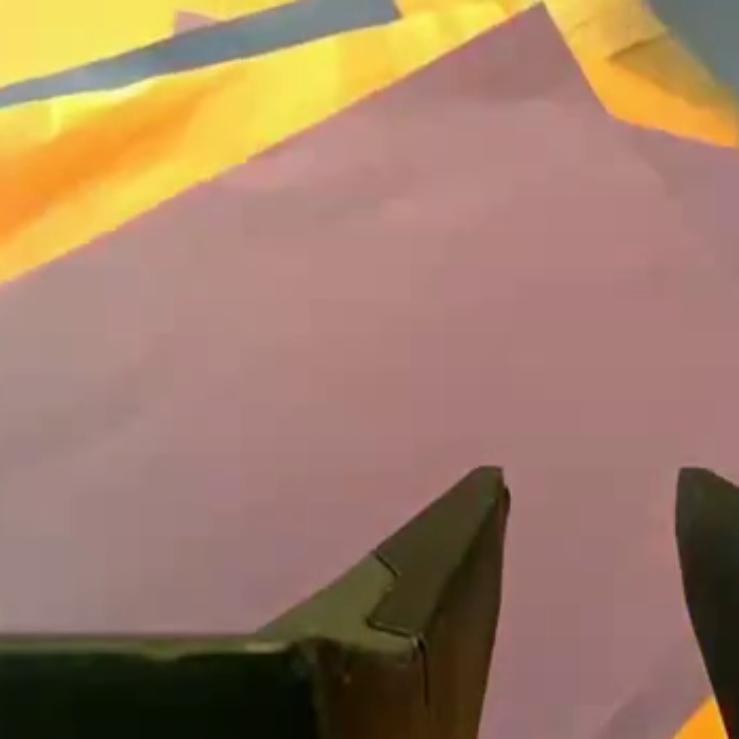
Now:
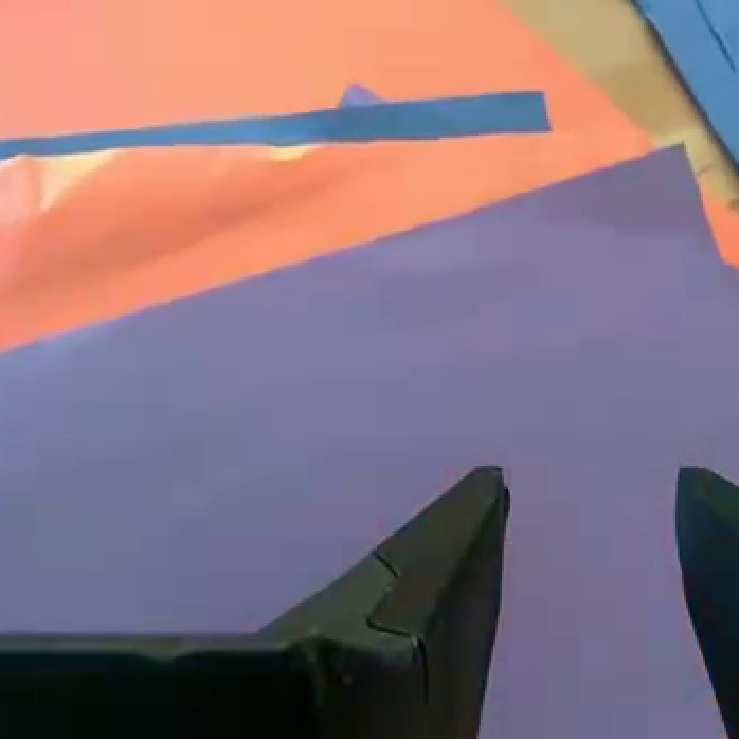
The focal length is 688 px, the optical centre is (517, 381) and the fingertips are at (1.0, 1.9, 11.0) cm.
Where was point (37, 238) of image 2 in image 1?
out of view
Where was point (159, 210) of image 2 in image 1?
[0, 177]
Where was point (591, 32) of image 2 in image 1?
out of view
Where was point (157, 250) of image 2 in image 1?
[7, 219]
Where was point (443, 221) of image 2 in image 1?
[306, 132]
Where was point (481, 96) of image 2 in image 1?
out of view
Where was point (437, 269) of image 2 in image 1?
[309, 183]
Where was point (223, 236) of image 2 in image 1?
[74, 192]
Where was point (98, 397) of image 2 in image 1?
out of view
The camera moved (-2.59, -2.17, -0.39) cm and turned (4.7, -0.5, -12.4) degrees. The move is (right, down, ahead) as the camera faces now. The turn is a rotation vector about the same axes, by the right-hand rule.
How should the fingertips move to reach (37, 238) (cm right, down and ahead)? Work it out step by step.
In image 1: out of view, so can't triangulate
Depth ≈ 19.7 cm
Right of the camera ≈ -13.9 cm
Down from the camera ≈ -4.2 cm
From the fingertips = (right, down, depth) − fingertips = (-13.9, -4.2, 19.7) − (1.0, 1.9, 11.0) = (-14.9, -6.1, 8.7) cm
Would the fingertips close on that exact spot? no
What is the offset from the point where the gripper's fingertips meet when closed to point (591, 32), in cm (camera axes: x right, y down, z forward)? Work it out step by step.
In image 1: out of view, so can't triangulate
Depth ≈ 29.0 cm
Right of the camera = (x − centre x) × depth / focal length = (591 − 517) × 29.0 / 688 = 3.1 cm
Down from the camera = (y − centre y) × depth / focal length = (32 − 381) × 29.0 / 688 = -14.7 cm
From the fingertips = (right, down, depth) − fingertips = (3.1, -14.7, 29.0) − (1.0, 1.9, 11.0) = (2.1, -16.6, 18.0) cm
Would the fingertips close on that exact spot? no
